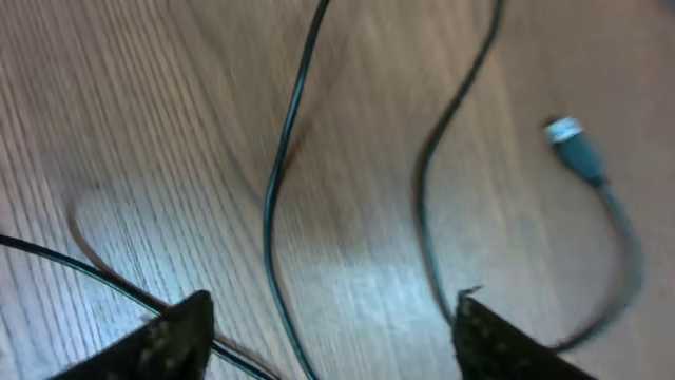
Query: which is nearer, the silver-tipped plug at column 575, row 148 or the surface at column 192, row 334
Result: The surface at column 192, row 334.
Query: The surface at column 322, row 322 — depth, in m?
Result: ~0.21 meters.
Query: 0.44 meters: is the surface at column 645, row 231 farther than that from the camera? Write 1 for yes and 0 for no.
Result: 0
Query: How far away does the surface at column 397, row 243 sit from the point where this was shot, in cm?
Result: ~21 centimeters.
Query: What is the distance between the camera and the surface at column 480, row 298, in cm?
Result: ~22 centimeters.
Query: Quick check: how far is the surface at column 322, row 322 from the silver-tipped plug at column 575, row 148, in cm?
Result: ~19 centimeters.
